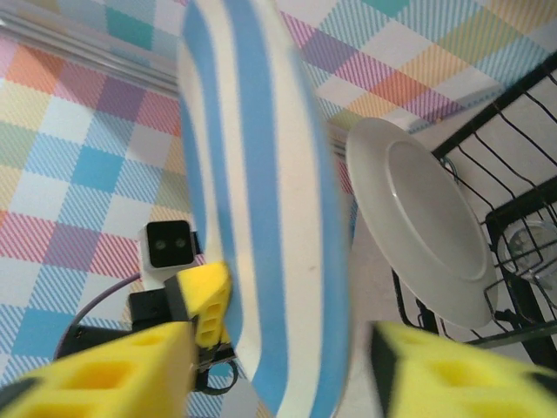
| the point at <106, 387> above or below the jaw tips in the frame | below |
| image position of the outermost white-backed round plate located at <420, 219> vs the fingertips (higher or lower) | higher |
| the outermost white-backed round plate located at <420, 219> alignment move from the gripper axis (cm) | right: 11, down: 5 |
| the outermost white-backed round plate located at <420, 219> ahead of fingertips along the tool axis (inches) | 6 |
